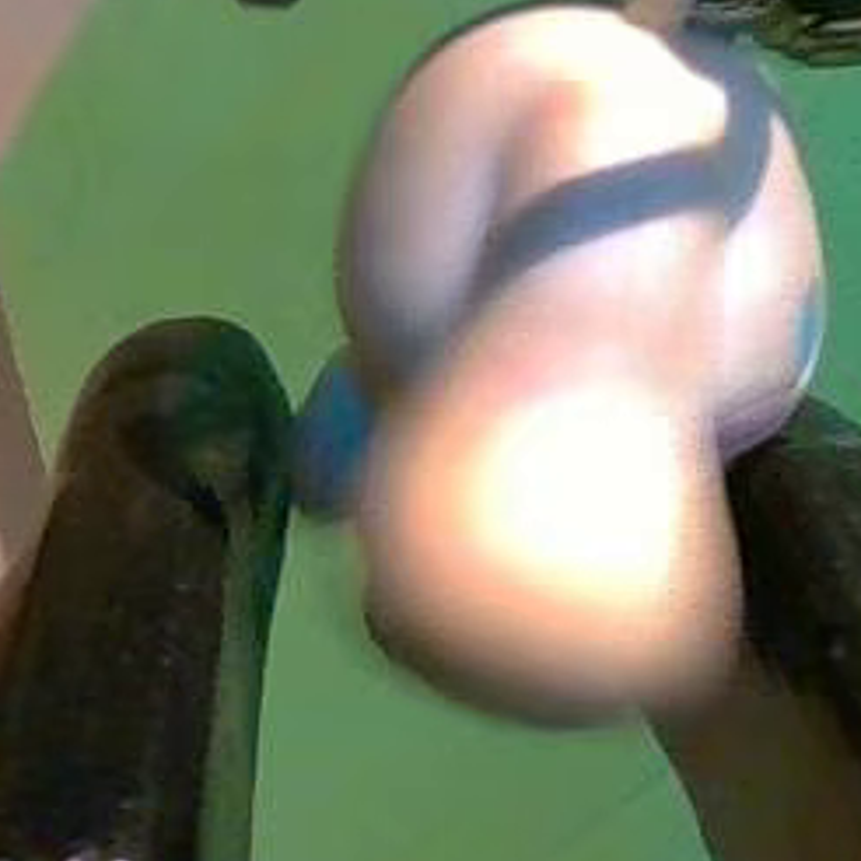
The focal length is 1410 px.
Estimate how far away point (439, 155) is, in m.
0.075
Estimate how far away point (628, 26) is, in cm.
7.3
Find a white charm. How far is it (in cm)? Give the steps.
Position in the image: (561, 397)
Endpoints: (564, 727), (593, 3)
Size in the image = √((593 - 564)² + (727 - 3)²) = 725 px
Physical size ≈ 3.6 cm
Depth = focal length · physical size / size in the image = 1410 · 3.6 / 725 = 7.0 cm
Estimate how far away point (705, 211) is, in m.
0.071
